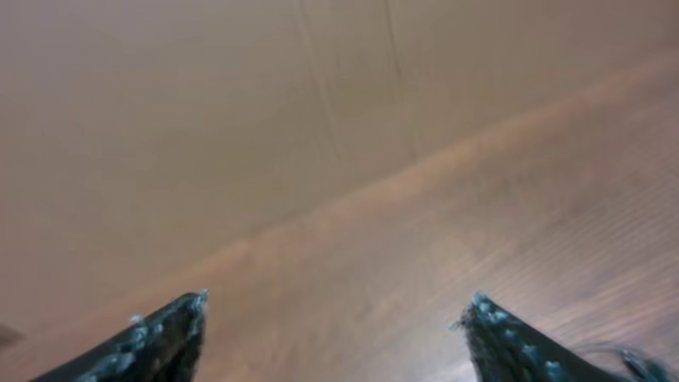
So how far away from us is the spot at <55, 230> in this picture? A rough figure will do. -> 55 cm.
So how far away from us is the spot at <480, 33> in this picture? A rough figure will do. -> 60 cm.
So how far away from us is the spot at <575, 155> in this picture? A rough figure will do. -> 59 cm.
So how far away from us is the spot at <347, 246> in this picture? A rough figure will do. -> 58 cm.
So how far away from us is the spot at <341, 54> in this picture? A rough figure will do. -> 54 cm.
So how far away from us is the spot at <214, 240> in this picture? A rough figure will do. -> 66 cm.
